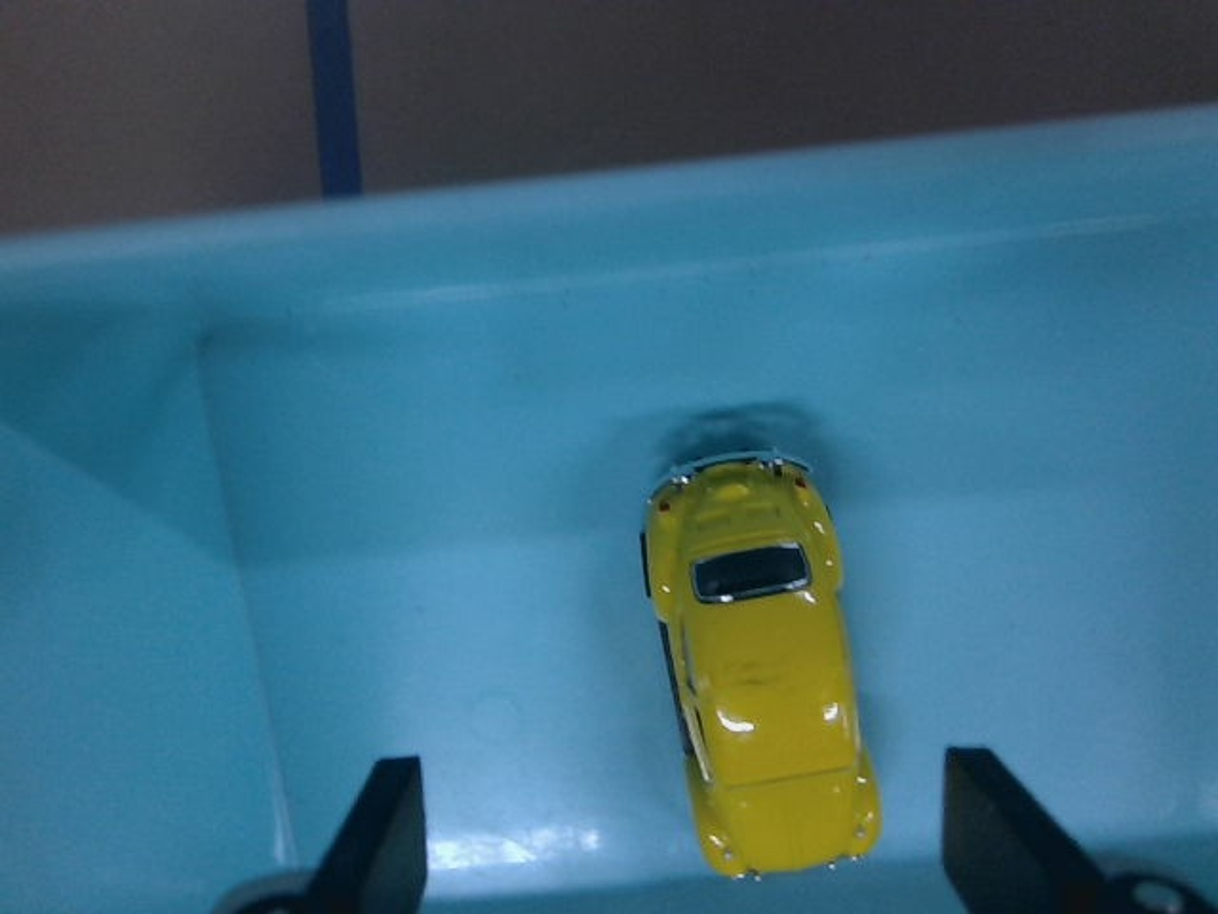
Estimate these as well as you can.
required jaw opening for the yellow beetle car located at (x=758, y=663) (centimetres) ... 4
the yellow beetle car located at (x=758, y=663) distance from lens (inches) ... 8
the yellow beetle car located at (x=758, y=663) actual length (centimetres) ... 10
